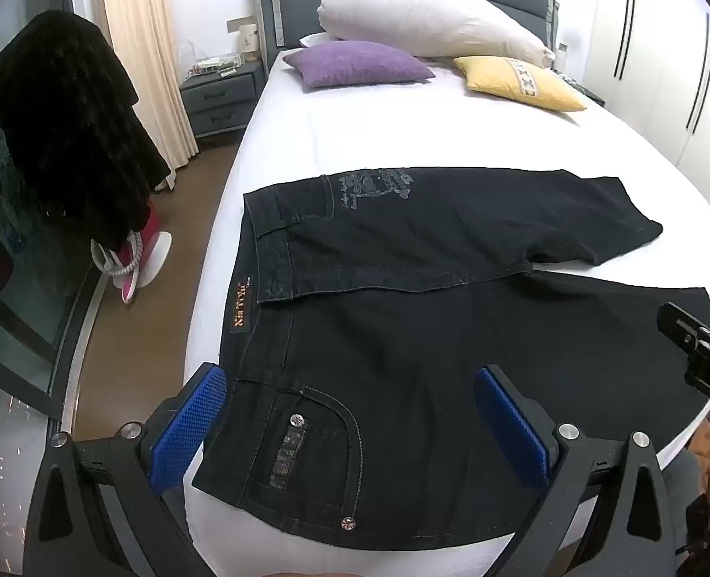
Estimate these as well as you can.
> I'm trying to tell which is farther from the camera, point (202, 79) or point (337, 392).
point (202, 79)
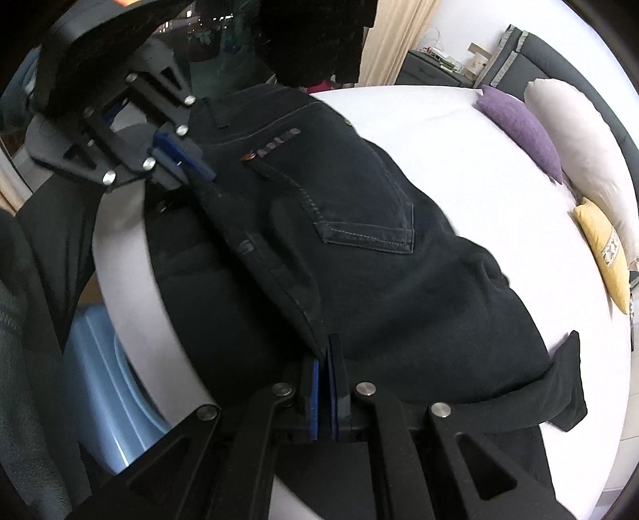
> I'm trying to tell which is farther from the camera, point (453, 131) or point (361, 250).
point (453, 131)
